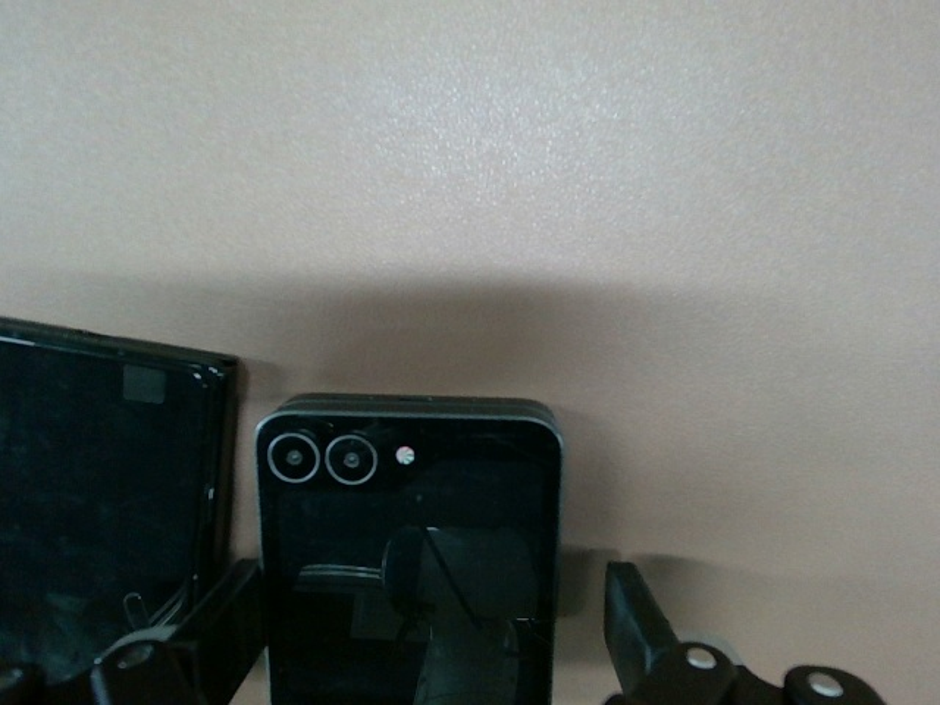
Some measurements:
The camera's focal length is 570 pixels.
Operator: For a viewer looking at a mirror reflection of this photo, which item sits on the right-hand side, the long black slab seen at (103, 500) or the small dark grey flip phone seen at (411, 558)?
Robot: the long black slab
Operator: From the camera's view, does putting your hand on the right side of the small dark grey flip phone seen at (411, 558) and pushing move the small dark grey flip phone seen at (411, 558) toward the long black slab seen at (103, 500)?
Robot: yes
